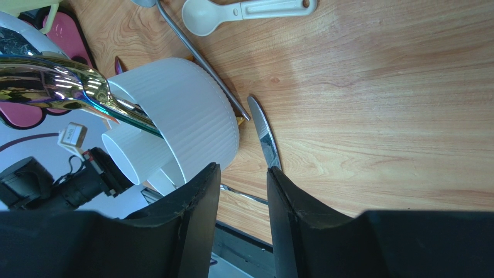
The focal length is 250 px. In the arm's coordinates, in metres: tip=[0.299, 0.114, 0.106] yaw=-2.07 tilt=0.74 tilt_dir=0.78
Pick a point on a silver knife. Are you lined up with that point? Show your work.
Silver knife: pixel (264, 133)
Going straight down, the gripper lands at: (318, 103)
Offset right in the image ≈ -0.051 m
Offset up in the image ≈ -0.056 m
Image right, in the arm's axes = (cos(yaw), sin(yaw)) = (cos(-2.07), sin(-2.07)) = (-0.479, -0.878)
Image up, in the arm's axes = (-sin(yaw), cos(yaw)) = (0.878, -0.479)
Move = offset right × image right + offset up × image up = -0.051 × (-0.479, -0.878) + (-0.056) × (0.878, -0.479) = (-0.025, 0.072) m
Target = tip + move = (0.299, 0.114) + (-0.025, 0.072) = (0.274, 0.186) m
Length of the move = √((-0.025)² + 0.072²) = 0.076 m
Lined up (within 0.02 m)? 0.076 ≥ 0.02, so no
